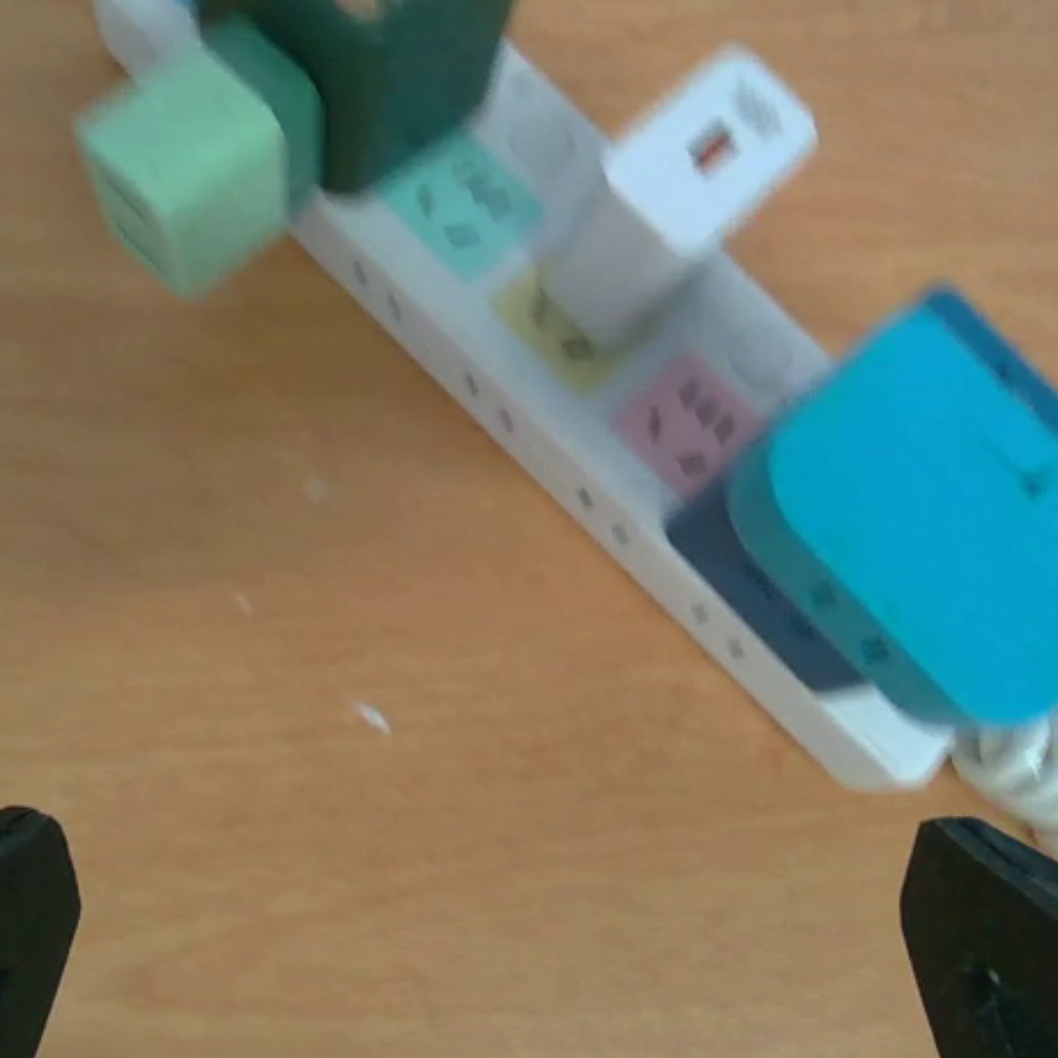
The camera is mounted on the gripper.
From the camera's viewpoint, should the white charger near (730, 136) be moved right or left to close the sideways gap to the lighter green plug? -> left
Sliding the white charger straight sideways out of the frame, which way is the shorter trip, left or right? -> right
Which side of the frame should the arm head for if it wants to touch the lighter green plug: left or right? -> left
